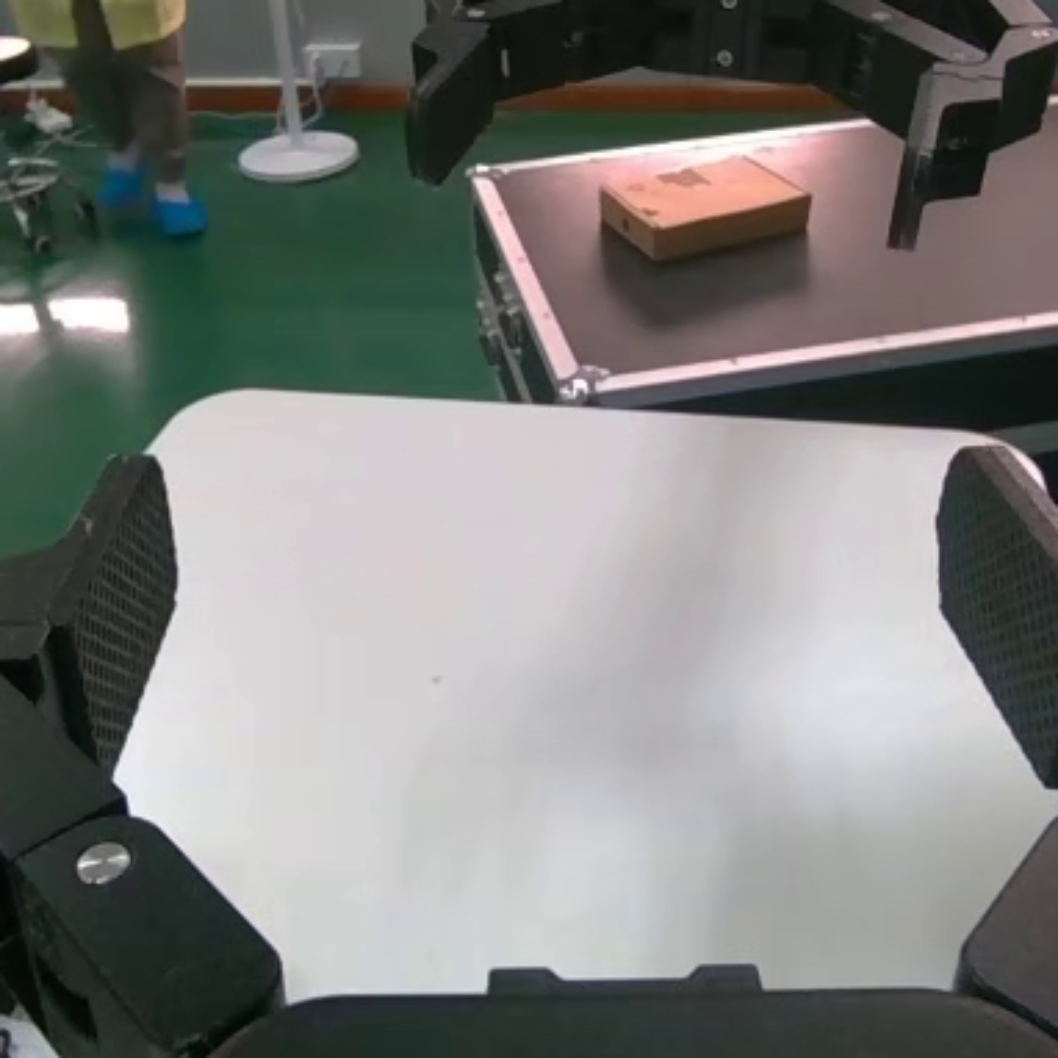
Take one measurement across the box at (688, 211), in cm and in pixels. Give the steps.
Physical size ≈ 26.2 cm
Opposite edges: (611, 227), (798, 189)
Size in pixels = √((798 - 611)² + (227 - 189)²) = 191 px
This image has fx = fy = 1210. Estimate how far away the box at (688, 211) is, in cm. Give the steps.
Depth = focal length × physical size / size in pixels = 1210 × 26.2 / 191 = 166.0 cm
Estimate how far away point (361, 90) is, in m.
3.78
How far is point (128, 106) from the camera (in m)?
2.96
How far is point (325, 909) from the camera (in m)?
0.51
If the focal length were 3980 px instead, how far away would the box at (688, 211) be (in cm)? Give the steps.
Depth = focal length × physical size / size in pixels = 3980 × 26.2 / 191 = 545.9 cm
